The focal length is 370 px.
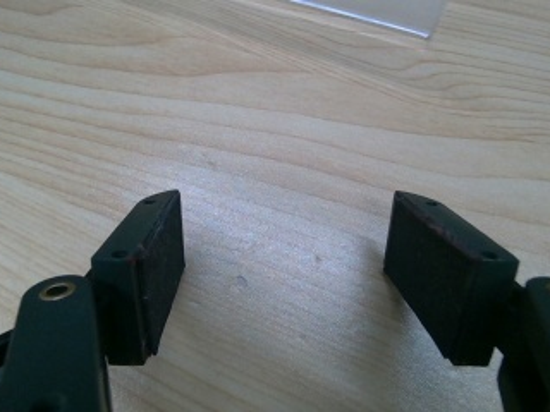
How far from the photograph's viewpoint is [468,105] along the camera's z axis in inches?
5.48

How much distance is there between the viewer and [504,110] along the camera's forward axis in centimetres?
13.9

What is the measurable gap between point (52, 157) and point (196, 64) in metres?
0.064

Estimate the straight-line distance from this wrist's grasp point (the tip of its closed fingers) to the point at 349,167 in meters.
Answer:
0.031

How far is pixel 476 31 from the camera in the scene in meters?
0.161

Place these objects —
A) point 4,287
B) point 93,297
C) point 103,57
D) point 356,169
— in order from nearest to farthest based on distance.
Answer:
point 93,297, point 4,287, point 356,169, point 103,57

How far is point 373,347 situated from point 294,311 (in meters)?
0.022

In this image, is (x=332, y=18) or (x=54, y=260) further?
(x=332, y=18)

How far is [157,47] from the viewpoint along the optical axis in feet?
0.488

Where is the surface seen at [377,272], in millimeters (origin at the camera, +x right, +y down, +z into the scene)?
(28, 19, 106)

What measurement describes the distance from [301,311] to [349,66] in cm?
9.8

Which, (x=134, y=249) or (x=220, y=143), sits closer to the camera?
(x=134, y=249)

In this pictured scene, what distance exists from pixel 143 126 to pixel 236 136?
3.3 centimetres

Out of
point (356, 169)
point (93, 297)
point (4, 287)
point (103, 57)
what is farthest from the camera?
point (103, 57)

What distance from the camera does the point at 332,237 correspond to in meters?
0.111

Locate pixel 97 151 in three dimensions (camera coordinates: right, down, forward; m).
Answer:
(-0.060, -0.018, 0.122)

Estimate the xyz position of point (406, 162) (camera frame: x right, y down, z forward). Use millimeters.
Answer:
(43, -14, 125)

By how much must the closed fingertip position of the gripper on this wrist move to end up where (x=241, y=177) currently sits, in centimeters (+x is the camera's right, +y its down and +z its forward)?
(-1.4, -1.6, 0.7)

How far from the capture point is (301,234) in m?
0.111

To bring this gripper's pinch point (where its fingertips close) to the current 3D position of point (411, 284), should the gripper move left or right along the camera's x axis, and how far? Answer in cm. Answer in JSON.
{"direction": "right", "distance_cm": 2.7}

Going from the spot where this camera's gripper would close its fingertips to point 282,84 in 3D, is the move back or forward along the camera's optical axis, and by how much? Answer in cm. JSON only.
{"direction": "forward", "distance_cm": 2.8}

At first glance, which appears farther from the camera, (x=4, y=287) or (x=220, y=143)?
(x=220, y=143)

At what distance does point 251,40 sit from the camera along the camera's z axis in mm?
153

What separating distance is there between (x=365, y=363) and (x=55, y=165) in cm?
11.1

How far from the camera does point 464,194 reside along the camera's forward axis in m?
0.120

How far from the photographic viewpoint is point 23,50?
14.5cm

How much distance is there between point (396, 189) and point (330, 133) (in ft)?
0.097
